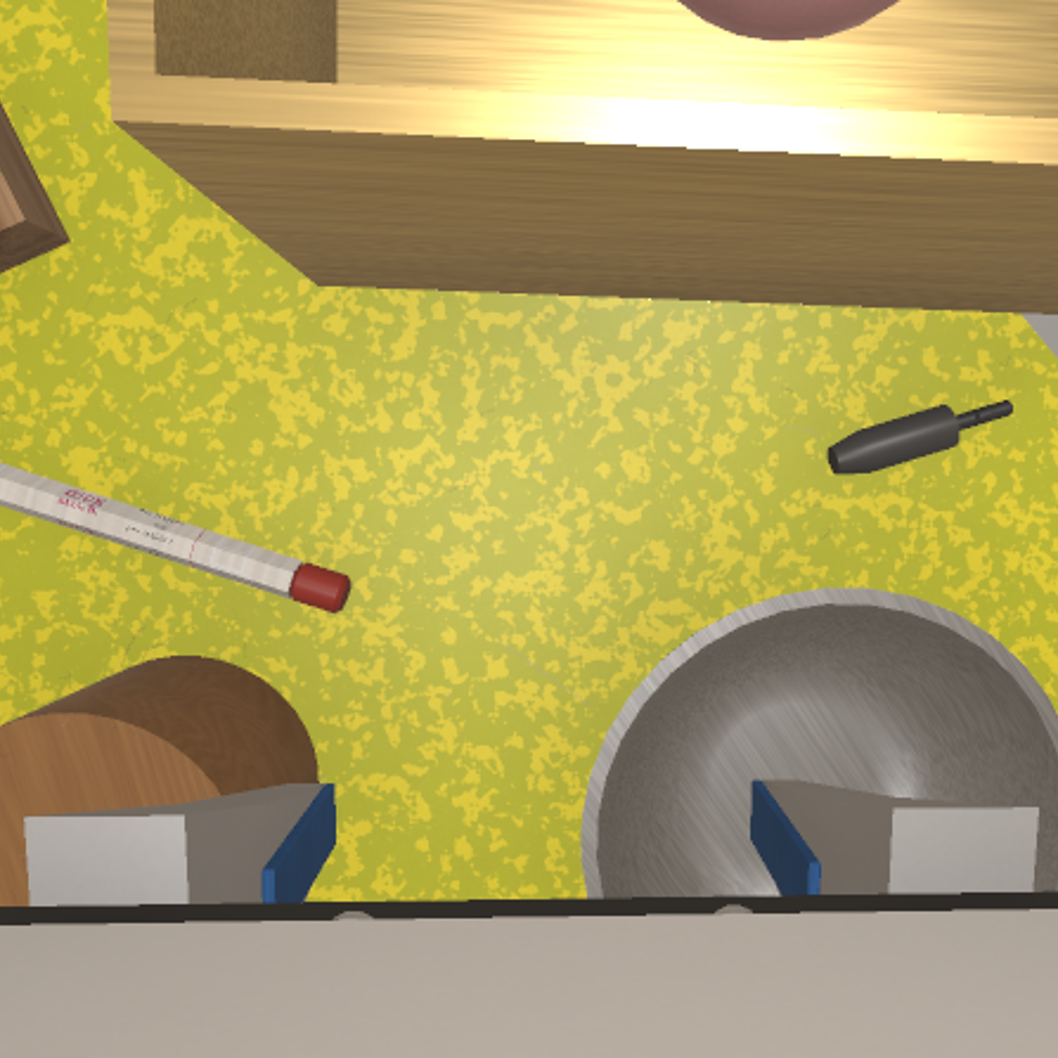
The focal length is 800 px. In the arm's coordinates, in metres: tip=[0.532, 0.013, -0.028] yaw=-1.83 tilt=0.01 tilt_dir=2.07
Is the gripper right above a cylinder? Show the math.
Cylinder: pixel (100, 763)
Where the gripper would land: (548, 704)
Gap right in the image ≈ -0.075 m
Gap up in the image ≈ 0.003 m
Image right, in the arm's axes = (cos(yaw), sin(yaw)) = (cos(-1.83), sin(-1.83)) = (-0.256, -0.967)
Image up, in the arm's axes = (-sin(yaw), cos(yaw)) = (0.967, -0.256)
Move = gap right × image right + gap up × image up = -0.075 × (-0.256, -0.967) + 0.003 × (0.967, -0.256) = (0.022, 0.072) m
Target = tip + move = (0.532, 0.013) + (0.022, 0.072) = (0.554, 0.085) m
Length of the move = √(0.022² + 0.072²) = 0.075 m
Lined up (within 0.02 m)? 0.075 ≥ 0.02, so no
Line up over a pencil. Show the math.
Pencil: pixel (105, 519)
Where the gripper would land: (548, 704)
Gap right in the image ≈ -0.092 m
Gap up in the image ≈ 0.042 m
Image right, in the arm's axes = (cos(yaw), sin(yaw)) = (cos(-1.83), sin(-1.83)) = (-0.256, -0.967)
Image up, in the arm's axes = (-sin(yaw), cos(yaw)) = (0.967, -0.256)
Move = gap right × image right + gap up × image up = -0.092 × (-0.256, -0.967) + 0.042 × (0.967, -0.256) = (0.064, 0.078) m
Target = tip + move = (0.532, 0.013) + (0.064, 0.078) = (0.596, 0.091) m
Length of the move = √(0.064² + 0.078²) = 0.101 m
Already lined up (within 0.02 m)? 0.101 ≥ 0.02, so no
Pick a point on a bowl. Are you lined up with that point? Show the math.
Bowl: pixel (827, 723)
Where the gripper would land: (548, 704)
Gap right in the image ≈ 0.062 m
Gap up in the image ≈ -0.003 m
Image right, in the arm's axes = (cos(yaw), sin(yaw)) = (cos(-1.83), sin(-1.83)) = (-0.256, -0.967)
Image up, in the arm's axes = (-sin(yaw), cos(yaw)) = (0.967, -0.256)
Move = gap right × image right + gap up × image up = 0.062 × (-0.256, -0.967) + (-0.003) × (0.967, -0.256) = (-0.019, -0.059) m
Target = tip + move = (0.532, 0.013) + (-0.019, -0.059) = (0.513, -0.046) m
Length of the move = √((-0.019)² + (-0.059)²) = 0.062 m
Lined up (within 0.02 m)? 0.062 ≥ 0.02, so no
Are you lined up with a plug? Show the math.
Plug: pixel (907, 439)
Where the gripper would land: (548, 704)
Gap right in the image ≈ 0.074 m
Gap up in the image ≈ 0.060 m
Image right, in the arm's axes = (cos(yaw), sin(yaw)) = (cos(-1.83), sin(-1.83)) = (-0.256, -0.967)
Image up, in the arm's axes = (-sin(yaw), cos(yaw)) = (0.967, -0.256)
Move = gap right × image right + gap up × image up = 0.074 × (-0.256, -0.967) + 0.060 × (0.967, -0.256) = (0.039, -0.087) m
Target = tip + move = (0.532, 0.013) + (0.039, -0.087) = (0.571, -0.074) m
Length of the move = √(0.039² + (-0.087)²) = 0.095 m
Lined up (within 0.02 m)? 0.095 ≥ 0.02, so no
